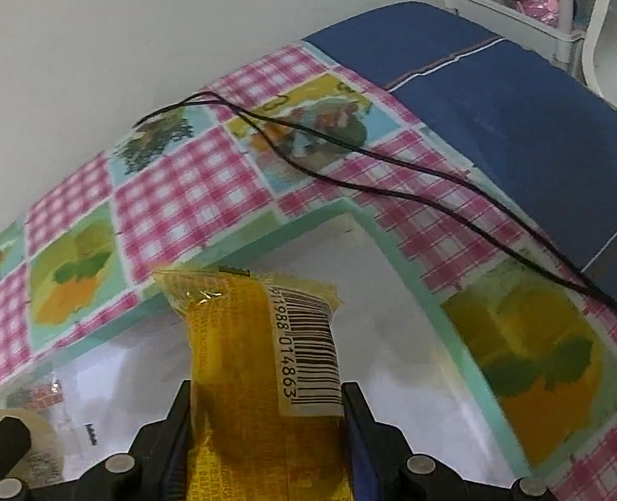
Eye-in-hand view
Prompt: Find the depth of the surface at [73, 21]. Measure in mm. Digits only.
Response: 295

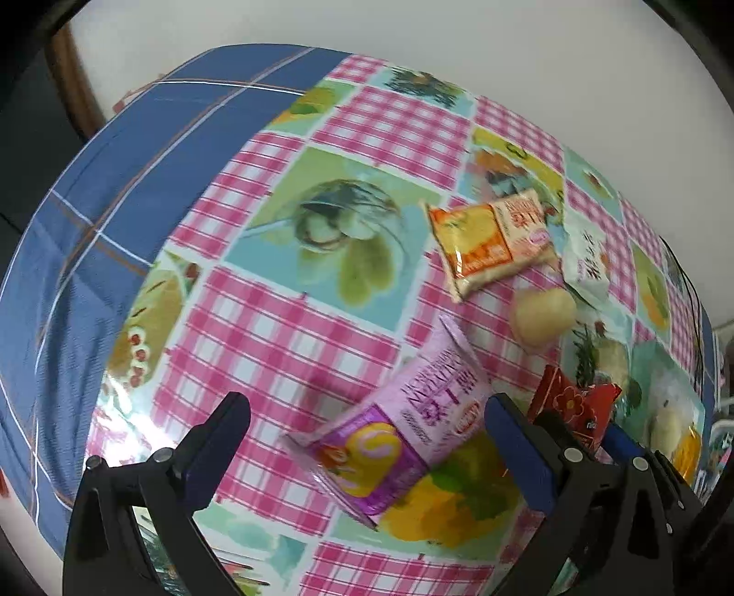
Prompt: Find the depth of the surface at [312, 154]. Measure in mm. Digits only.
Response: 191

